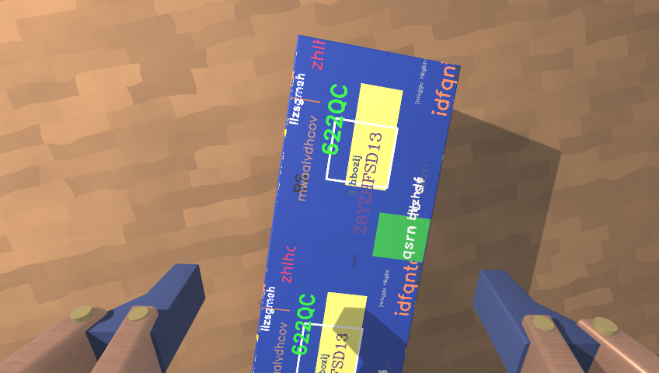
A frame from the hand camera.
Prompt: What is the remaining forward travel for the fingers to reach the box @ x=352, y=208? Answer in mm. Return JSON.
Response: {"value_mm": 52}

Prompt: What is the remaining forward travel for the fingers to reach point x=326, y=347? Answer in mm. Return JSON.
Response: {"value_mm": 31}

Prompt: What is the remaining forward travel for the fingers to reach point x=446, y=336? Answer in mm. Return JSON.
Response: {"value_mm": 101}

